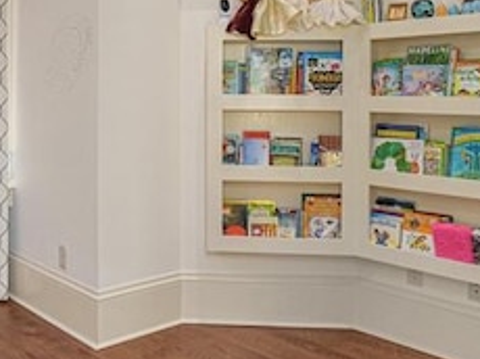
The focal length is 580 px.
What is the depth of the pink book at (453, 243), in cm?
264.6
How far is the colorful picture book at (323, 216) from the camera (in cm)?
302.1
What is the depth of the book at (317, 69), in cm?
302.7
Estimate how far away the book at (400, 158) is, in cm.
283.4
